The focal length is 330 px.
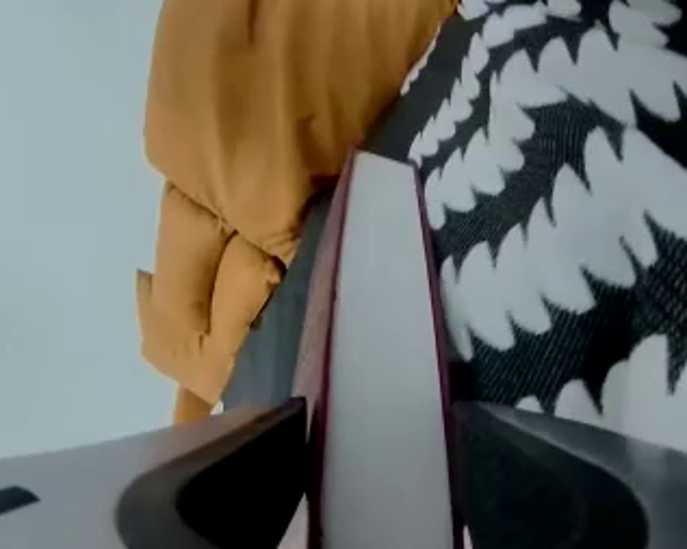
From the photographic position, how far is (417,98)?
27.2cm

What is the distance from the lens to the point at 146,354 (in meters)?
1.153

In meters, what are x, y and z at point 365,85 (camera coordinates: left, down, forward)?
(-0.021, -0.212, 0.335)

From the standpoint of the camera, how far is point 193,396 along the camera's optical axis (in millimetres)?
1263

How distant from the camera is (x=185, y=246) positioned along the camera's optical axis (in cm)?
69.2

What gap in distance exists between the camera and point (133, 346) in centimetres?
129.0

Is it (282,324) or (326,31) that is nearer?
(326,31)

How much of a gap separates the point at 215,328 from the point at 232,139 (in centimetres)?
54.3

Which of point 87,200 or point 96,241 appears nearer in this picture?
point 87,200

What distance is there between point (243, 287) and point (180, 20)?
49.5 centimetres

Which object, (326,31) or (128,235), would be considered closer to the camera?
(326,31)

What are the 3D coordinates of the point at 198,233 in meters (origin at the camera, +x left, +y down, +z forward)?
(0.305, -0.084, 0.665)

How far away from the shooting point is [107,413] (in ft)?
4.846

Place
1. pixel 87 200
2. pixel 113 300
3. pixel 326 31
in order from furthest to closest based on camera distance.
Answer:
1. pixel 113 300
2. pixel 87 200
3. pixel 326 31

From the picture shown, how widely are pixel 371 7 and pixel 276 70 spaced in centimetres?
13.6

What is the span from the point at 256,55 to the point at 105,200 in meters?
0.706

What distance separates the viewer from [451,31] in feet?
0.724

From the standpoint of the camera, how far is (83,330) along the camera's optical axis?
4.247 ft

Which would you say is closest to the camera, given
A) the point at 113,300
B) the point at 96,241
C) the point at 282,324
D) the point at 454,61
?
the point at 454,61

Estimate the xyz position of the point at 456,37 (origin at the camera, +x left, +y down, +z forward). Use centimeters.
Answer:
(-8.4, -18.4, 21.0)

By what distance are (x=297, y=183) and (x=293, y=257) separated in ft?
0.499

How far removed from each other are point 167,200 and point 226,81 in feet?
1.210

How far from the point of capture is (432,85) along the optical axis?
0.802 feet
